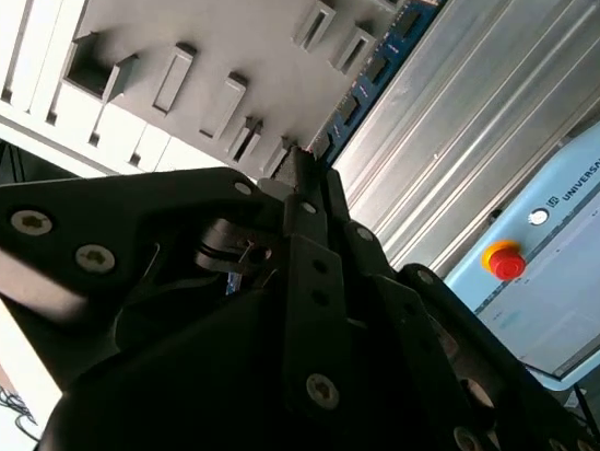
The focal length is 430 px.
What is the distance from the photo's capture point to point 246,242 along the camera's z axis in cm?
11.6

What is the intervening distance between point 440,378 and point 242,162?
12.94 inches

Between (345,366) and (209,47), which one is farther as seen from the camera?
(209,47)

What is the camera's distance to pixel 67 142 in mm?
383

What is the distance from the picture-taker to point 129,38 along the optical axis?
330 mm

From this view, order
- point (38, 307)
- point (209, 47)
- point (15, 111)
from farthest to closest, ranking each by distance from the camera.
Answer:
point (15, 111) → point (209, 47) → point (38, 307)

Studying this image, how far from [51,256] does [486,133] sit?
390mm

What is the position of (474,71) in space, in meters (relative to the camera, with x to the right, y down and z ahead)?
(0.144, -0.127, 0.359)

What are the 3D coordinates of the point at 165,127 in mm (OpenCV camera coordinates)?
(-117, -85, 370)

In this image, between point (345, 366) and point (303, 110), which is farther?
point (303, 110)

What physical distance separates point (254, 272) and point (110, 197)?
0.04 metres

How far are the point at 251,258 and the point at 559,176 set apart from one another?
1.146 ft

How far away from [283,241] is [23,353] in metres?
0.06

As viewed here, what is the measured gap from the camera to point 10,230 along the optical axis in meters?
0.07

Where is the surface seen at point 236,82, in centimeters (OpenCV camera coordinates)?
(-5.1, -11.4, 34.1)

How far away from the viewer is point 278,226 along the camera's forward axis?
12.1 centimetres

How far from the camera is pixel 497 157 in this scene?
0.40 m

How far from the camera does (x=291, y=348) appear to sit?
73 millimetres

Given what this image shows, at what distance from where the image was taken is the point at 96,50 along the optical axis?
1.098ft

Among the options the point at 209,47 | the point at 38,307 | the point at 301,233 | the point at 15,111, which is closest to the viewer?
the point at 38,307

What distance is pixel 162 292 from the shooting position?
100 millimetres

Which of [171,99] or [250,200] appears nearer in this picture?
[250,200]

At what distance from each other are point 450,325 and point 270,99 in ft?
0.94
